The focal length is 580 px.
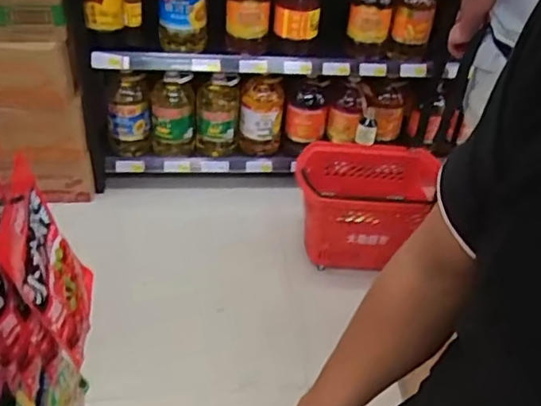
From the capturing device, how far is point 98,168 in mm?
2010

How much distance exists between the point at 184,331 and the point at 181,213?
54.0cm

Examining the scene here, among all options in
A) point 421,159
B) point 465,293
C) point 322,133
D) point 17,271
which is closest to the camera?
point 465,293

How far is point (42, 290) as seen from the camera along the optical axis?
0.703 m

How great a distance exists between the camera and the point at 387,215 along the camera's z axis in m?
1.679

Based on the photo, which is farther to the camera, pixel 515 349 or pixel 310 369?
pixel 310 369

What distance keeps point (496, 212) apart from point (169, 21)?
63.17 inches

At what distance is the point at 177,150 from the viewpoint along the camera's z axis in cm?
207.6

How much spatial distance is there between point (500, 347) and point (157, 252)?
197.7 cm

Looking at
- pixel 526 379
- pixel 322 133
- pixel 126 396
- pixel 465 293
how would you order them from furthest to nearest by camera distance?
pixel 322 133, pixel 126 396, pixel 465 293, pixel 526 379

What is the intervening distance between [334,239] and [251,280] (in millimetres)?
382

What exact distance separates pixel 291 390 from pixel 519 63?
4.619 ft

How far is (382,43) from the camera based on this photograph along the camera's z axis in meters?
1.835

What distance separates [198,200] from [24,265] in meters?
1.506

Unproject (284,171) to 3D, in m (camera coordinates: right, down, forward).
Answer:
(0.055, -0.121, 2.176)

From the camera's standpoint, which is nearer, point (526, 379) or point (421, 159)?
point (526, 379)

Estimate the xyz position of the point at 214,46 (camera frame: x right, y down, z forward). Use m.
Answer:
(-0.186, -0.519, 1.911)

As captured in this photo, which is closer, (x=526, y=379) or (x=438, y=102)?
(x=526, y=379)

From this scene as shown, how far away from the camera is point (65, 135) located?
188.5 cm

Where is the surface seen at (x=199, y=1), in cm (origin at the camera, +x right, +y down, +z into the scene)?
(-21.3, -60.6, 172.6)

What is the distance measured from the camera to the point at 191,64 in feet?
6.018

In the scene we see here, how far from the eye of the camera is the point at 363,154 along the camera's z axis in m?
1.846

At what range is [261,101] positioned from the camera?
2.006m
